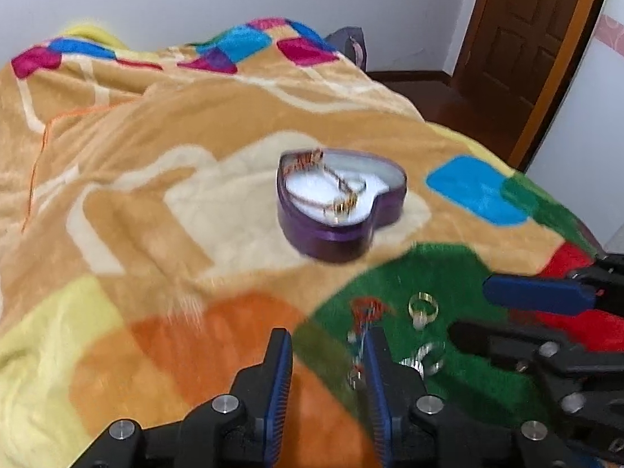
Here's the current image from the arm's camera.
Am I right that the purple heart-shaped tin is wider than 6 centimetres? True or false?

True

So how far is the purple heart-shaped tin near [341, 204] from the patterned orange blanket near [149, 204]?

Around 14.8 centimetres.

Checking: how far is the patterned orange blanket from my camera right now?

24.0 centimetres, roughly.

